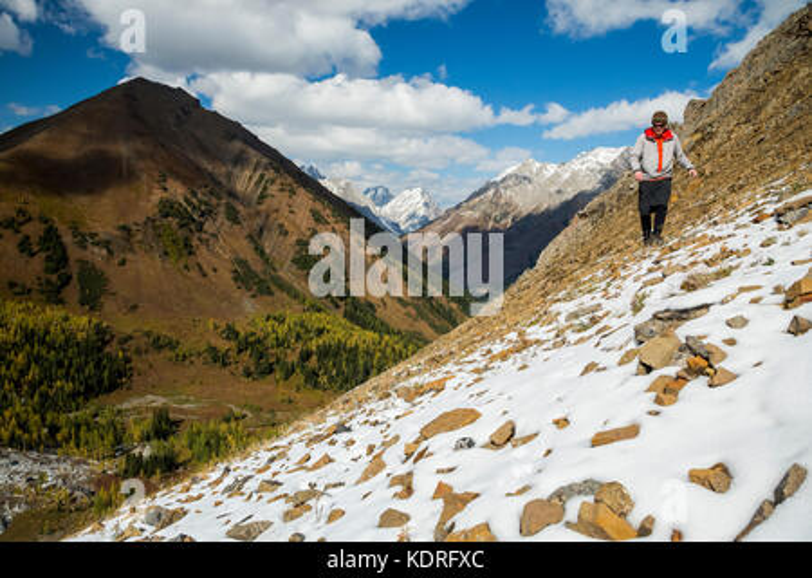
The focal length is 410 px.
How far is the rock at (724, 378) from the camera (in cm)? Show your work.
Endpoints: (707, 384), (738, 375)
True span: about 40.7 cm
Apparent span = sqrt((738 - 707)^2 + (384 - 375)^2) = 32 px
Depth = focal length * true span / apparent span = 410 * 40.7 / 32 = 521.5 cm
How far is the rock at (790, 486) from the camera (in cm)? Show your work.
Endpoints: (803, 465), (775, 504)
True span: about 40.4 cm
Apparent span = sqrt((803 - 775)^2 + (504 - 465)^2) = 48 px
Depth = focal length * true span / apparent span = 410 * 40.4 / 48 = 345.1 cm
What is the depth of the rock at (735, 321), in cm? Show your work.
Endpoints: (727, 326), (749, 319)
True span: about 34.7 cm
Apparent span = sqrt((749 - 727)^2 + (326 - 319)^2) = 23 px
Depth = focal length * true span / apparent span = 410 * 34.7 / 23 = 618.6 cm
